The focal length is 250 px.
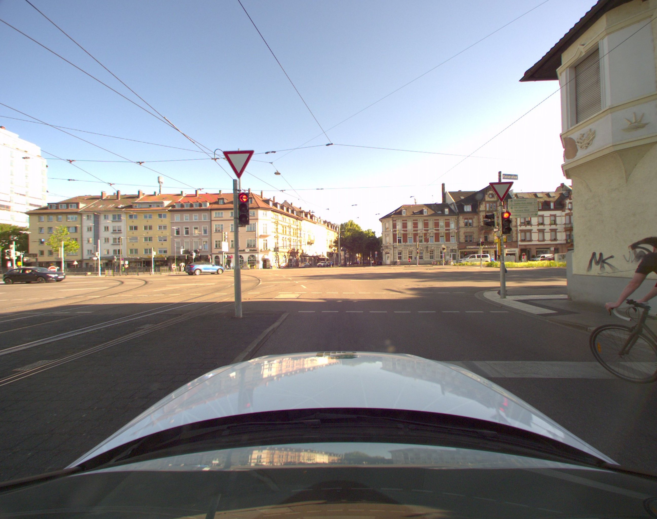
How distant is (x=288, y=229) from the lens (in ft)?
226

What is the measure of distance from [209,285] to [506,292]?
15.7 meters

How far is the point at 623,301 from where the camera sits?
302 cm

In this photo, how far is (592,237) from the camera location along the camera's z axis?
275 inches

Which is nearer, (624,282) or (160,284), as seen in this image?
(624,282)

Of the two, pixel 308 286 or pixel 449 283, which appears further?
pixel 449 283

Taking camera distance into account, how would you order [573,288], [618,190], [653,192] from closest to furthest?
[653,192]
[618,190]
[573,288]

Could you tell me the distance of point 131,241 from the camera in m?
58.6

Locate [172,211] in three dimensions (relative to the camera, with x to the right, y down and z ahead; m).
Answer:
(-38.00, -10.93, 58.36)

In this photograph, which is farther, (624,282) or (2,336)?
(2,336)

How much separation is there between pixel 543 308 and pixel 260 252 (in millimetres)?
56042

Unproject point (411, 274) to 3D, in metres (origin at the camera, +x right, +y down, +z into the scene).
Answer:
(7.04, 1.41, 21.96)

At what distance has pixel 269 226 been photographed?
5935 cm

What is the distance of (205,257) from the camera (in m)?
57.3

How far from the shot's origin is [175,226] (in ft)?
191

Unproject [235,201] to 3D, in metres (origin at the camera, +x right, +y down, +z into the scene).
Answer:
(-2.55, -1.46, 6.42)

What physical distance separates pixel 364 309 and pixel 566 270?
6498mm

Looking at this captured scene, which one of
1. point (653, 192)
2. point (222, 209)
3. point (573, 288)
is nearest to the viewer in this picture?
point (653, 192)

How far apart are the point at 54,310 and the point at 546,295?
16.3m

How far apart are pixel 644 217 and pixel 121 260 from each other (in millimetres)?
74558

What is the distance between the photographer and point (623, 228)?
6246mm

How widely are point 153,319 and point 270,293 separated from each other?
4886 mm

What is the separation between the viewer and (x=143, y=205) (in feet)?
193
